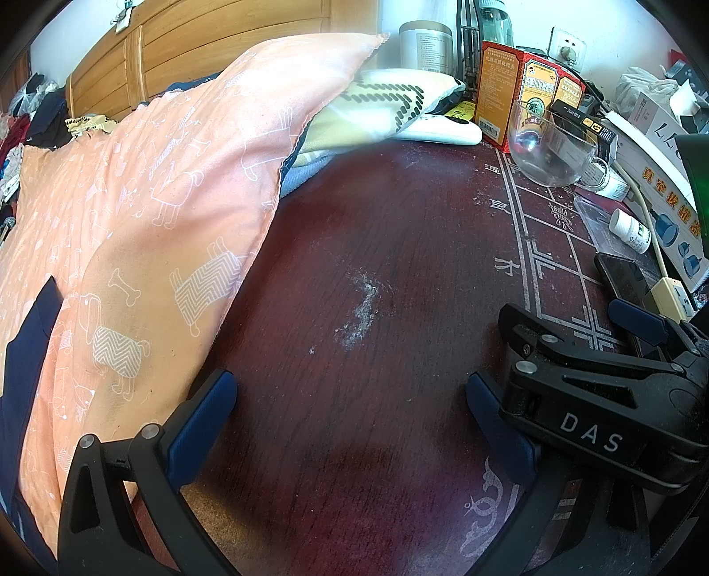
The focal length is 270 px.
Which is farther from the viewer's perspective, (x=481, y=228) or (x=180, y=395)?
(x=481, y=228)

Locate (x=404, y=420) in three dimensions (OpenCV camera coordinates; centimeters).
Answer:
(2.1, 4.8, 9.8)

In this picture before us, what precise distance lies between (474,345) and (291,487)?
0.10 metres

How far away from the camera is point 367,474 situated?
86mm

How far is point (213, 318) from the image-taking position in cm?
10.9

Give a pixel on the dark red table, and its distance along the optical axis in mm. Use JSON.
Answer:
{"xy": [354, 221], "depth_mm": 159}

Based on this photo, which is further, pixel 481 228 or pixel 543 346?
pixel 481 228

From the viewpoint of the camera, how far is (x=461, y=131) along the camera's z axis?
21.3 centimetres

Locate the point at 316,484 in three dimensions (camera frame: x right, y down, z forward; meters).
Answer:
(-0.013, 0.070, 0.084)

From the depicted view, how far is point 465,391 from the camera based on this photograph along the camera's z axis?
103 millimetres

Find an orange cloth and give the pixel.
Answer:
[132,212]

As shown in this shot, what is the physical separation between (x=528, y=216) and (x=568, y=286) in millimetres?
67

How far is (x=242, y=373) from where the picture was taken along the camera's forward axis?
108mm

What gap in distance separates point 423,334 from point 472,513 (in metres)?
0.08

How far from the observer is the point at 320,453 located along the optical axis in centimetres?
9.2

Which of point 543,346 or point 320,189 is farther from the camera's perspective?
point 320,189

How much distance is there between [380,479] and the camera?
0.09 metres

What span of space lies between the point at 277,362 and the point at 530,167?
0.911 ft

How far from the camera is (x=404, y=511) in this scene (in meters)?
0.08
